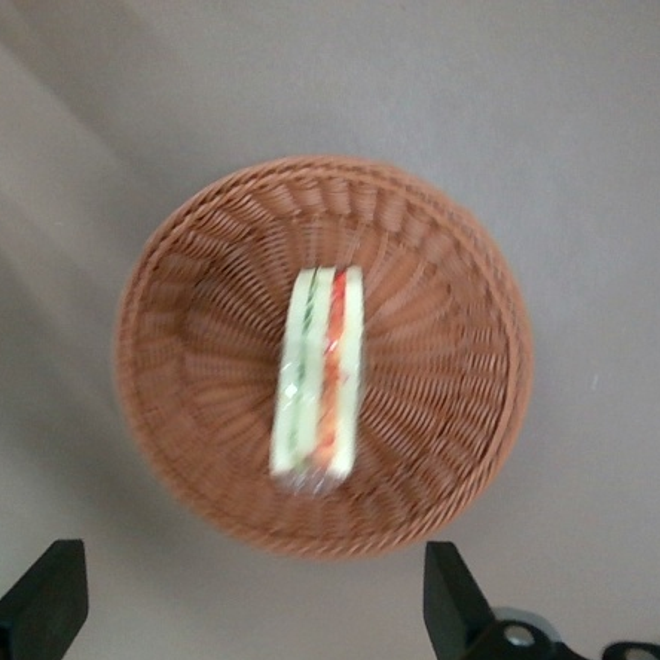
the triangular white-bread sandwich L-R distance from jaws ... 2.4 centimetres to the right
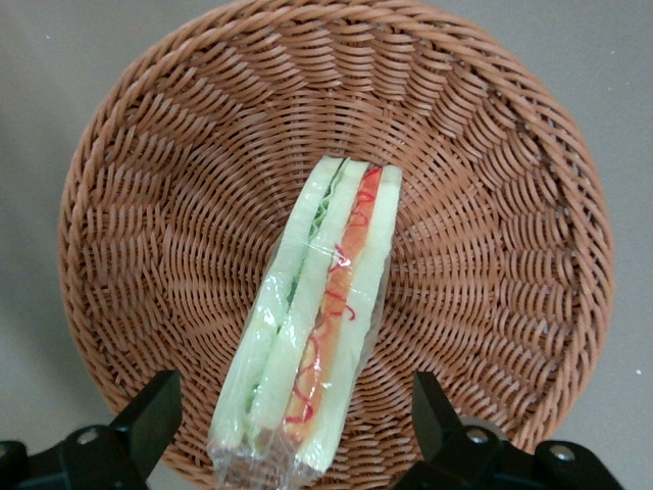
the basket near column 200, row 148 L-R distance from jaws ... 6.6 centimetres to the left
